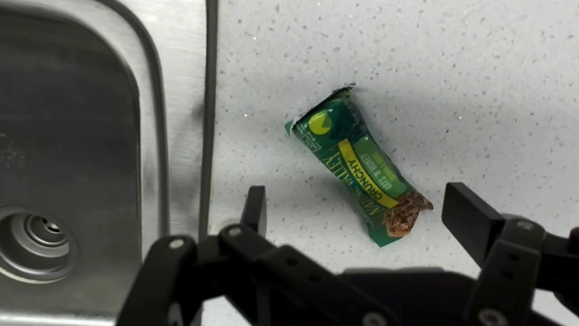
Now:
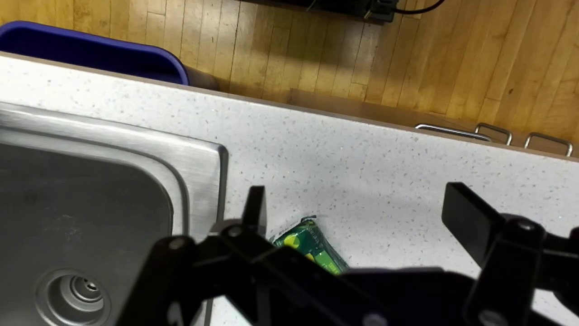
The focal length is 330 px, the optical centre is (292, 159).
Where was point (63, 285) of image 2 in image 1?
[15, 225]
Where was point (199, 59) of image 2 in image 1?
out of view
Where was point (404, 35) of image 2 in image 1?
out of view
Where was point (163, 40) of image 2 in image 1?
out of view
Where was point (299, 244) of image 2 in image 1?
[330, 127]
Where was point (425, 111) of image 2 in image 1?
hidden
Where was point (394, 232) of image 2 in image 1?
[456, 112]
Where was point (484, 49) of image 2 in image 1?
out of view
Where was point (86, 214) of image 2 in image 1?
[25, 130]
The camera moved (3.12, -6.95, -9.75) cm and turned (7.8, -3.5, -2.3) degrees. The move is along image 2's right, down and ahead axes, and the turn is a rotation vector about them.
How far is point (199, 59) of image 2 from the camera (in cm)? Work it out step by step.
Same point in image 1: out of view, so can't triangulate
Estimated depth ≈ 111.7 cm
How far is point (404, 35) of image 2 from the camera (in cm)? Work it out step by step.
Same point in image 1: out of view, so can't triangulate
Estimated depth ≈ 109.1 cm
